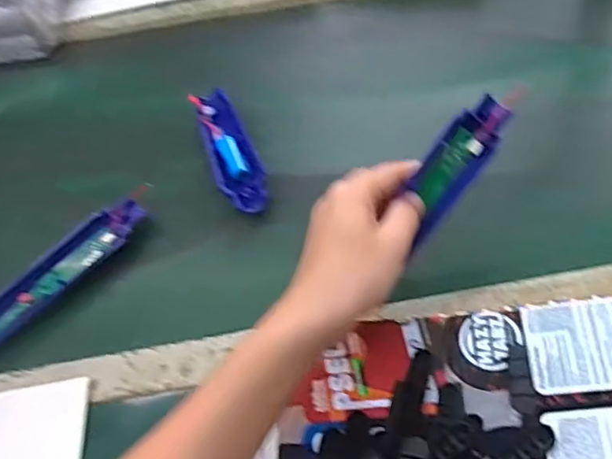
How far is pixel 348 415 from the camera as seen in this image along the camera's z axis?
1.405 ft

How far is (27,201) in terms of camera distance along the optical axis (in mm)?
811

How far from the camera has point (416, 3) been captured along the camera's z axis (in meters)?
0.722

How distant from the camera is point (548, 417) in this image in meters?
0.397

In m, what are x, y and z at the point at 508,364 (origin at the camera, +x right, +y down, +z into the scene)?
(0.142, 0.094, 0.422)

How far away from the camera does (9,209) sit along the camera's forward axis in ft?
2.631

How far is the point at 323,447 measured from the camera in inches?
16.37

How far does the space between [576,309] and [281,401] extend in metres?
0.224

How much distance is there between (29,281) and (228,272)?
0.164 m

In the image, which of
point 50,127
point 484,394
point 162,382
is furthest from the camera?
point 50,127

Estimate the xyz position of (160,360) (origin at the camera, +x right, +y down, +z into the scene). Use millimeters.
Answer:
(-105, 98, 500)

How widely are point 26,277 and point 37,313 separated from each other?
0.101 ft

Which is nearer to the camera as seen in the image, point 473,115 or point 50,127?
point 473,115

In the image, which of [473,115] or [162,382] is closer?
[473,115]

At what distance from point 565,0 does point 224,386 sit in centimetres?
58.1

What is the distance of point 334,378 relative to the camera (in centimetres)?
44.1

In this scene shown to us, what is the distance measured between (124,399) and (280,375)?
19.3 centimetres

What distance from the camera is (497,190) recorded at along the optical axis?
1.879ft

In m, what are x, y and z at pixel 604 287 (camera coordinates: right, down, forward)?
(0.227, 0.045, 0.448)

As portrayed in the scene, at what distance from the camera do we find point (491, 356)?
0.428 metres

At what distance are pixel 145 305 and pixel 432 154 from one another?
0.304 meters

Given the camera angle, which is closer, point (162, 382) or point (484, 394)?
point (484, 394)

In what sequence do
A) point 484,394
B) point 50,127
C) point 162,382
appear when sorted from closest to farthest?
point 484,394 < point 162,382 < point 50,127
